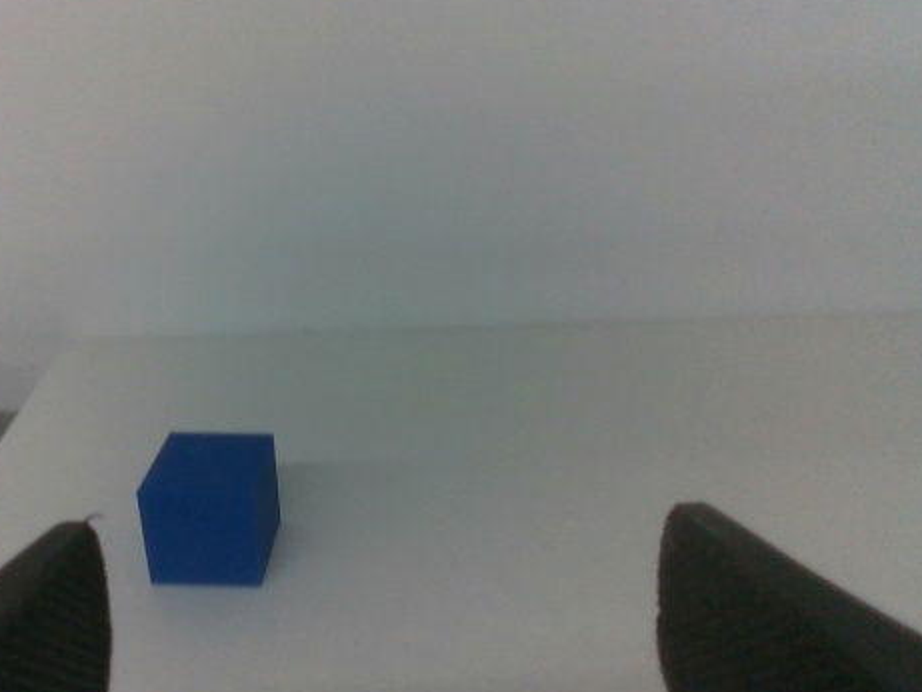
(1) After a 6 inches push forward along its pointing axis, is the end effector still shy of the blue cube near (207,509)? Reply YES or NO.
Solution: YES
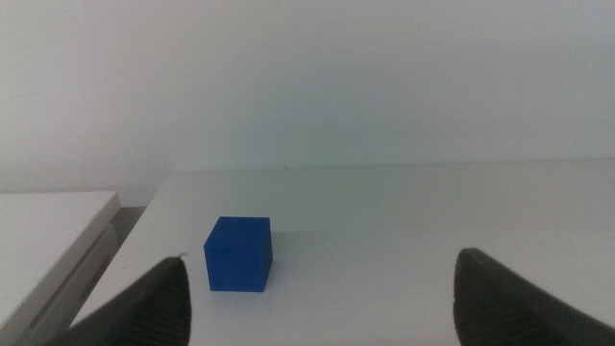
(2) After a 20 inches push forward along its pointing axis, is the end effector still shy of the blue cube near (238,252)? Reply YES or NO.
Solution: NO
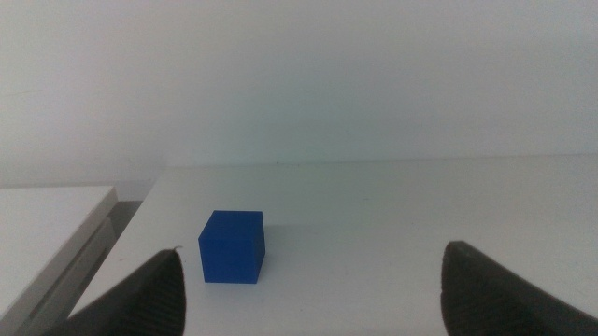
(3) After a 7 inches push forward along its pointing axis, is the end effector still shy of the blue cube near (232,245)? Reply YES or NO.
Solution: YES
